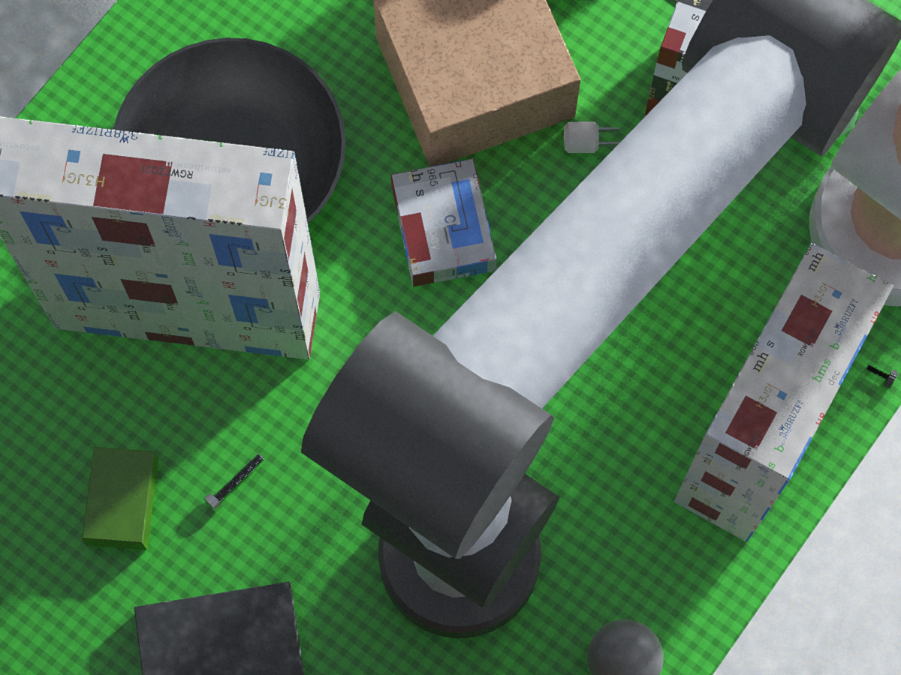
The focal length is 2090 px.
How far is the box at (443, 223) from me, looking through this camera?
Answer: 165 centimetres.
How far back from the lens is the ball at (625, 650)?
Answer: 152 centimetres.
Camera-to-bolt at (232, 484) range?
Answer: 161 centimetres.
